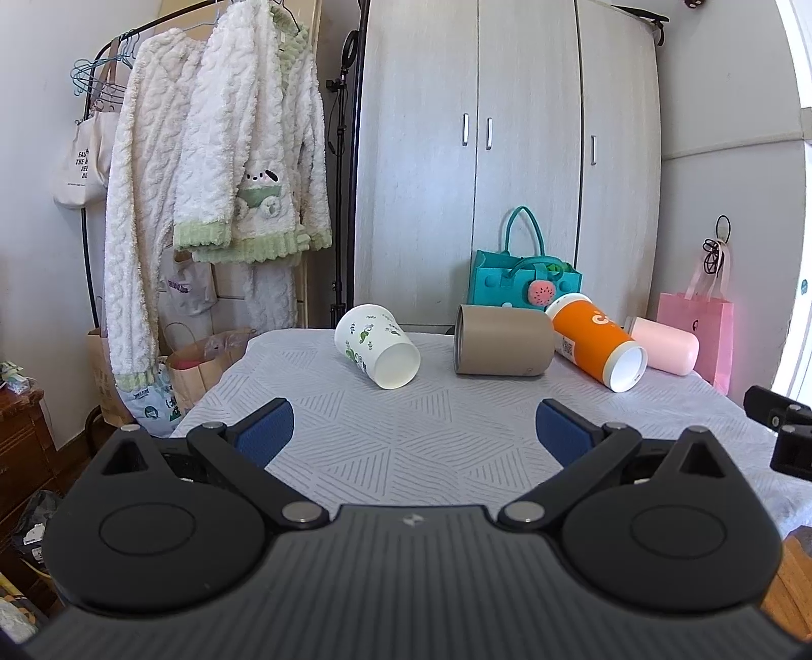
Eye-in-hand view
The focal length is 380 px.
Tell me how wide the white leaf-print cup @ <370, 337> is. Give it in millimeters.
58 mm
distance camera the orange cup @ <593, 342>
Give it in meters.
0.397 m
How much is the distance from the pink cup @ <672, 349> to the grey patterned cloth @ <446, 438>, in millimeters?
344 mm
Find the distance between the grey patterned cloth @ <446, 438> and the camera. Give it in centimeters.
29.2 cm
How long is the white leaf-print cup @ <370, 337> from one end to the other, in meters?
0.098 m
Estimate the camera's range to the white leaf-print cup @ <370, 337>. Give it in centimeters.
36.8 cm
